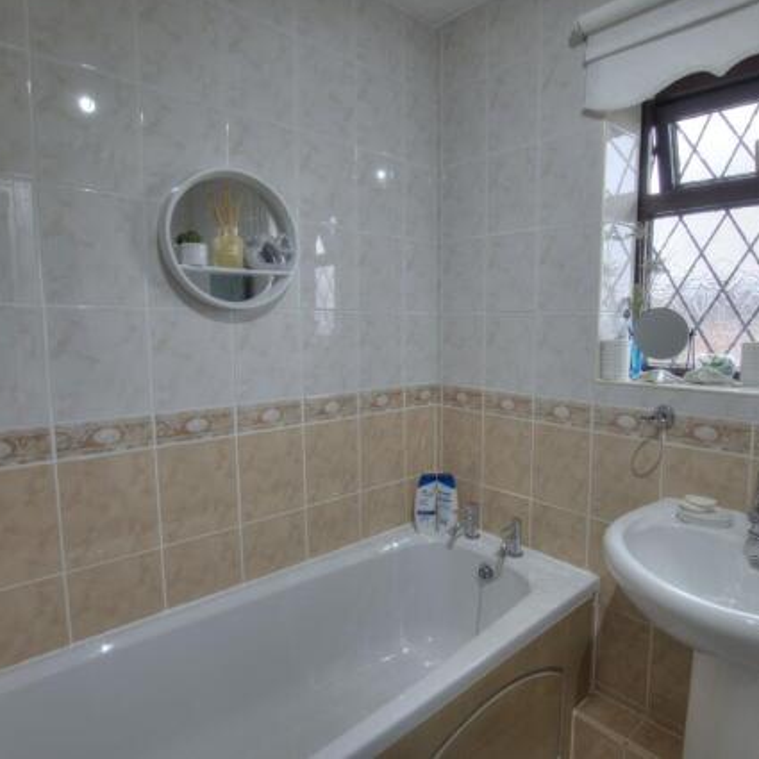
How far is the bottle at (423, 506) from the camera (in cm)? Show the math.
Edge pixels: (427, 474), (423, 532)
Real span ≈ 21.1 cm
Span in the image = sqrt((427 - 423)^2 + (532 - 474)^2) = 58 px
Focal length ≈ 490 px
Depth = focal length * real span / span in the image = 490 * 21.1 / 58 = 178.3 cm
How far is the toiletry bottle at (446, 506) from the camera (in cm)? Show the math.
Edge pixels: (447, 473), (447, 530)
Real span ≈ 20.9 cm
Span in the image = 530 - 473 = 57 px
Depth = focal length * real span / span in the image = 490 * 20.9 / 57 = 179.7 cm
